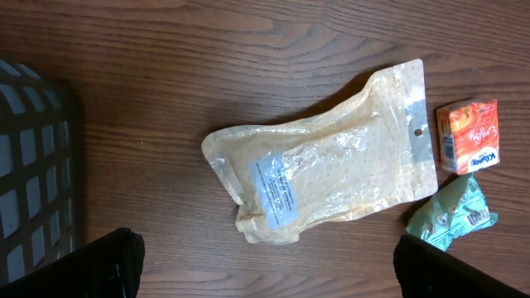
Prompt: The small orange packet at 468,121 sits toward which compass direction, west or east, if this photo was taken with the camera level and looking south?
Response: West.

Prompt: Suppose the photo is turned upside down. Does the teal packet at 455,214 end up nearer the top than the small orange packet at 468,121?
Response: Yes.

